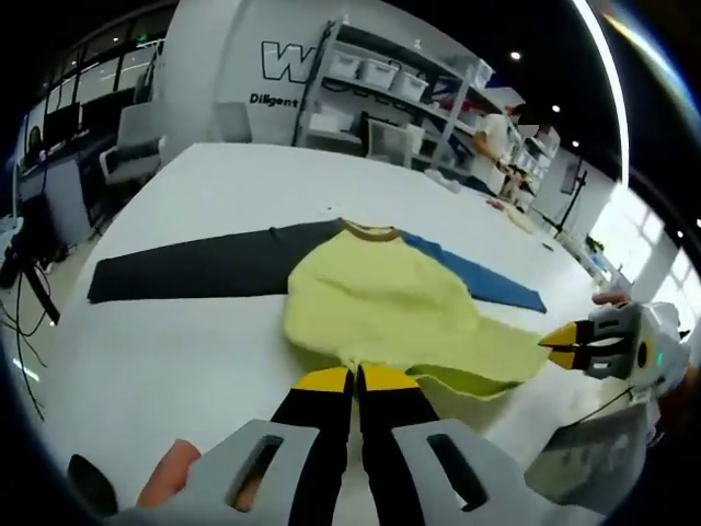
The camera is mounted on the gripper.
1. Tell me the distance from the viewpoint to pixel x=347, y=99.
That's 210 centimetres.
2. Please tell me the depth of pixel x=218, y=178 as seen from the camera.
The camera is 48 centimetres from pixel x=218, y=178.
3. Estimate the true distance between pixel x=273, y=107 and pixel x=285, y=386.
It's about 255 centimetres.
4. Which is nearest the camera out of pixel x=285, y=386 and pixel x=344, y=110?
Pixel x=285, y=386 is nearer the lens.
5. Which one is more in the foreground, pixel x=528, y=157 or pixel x=379, y=369?
That's pixel x=379, y=369.
6. In this picture, how far from the camera is pixel x=273, y=107?
Roughly 191 centimetres.
7. How far would I have to move to get from pixel x=528, y=157 to pixel x=379, y=369 in a straight line?
It comes to 437 centimetres.
